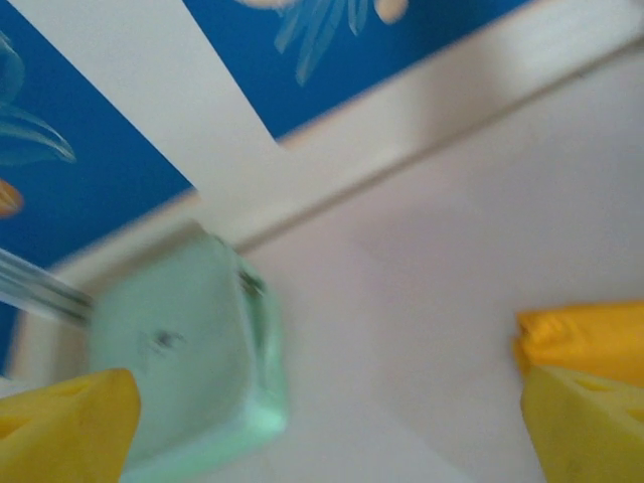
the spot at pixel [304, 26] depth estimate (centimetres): 41
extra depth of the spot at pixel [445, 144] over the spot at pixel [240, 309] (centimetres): 13
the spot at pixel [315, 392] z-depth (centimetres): 45
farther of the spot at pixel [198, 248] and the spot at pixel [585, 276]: spot at pixel [198, 248]
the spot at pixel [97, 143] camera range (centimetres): 44
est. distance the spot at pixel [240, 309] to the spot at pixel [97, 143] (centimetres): 25
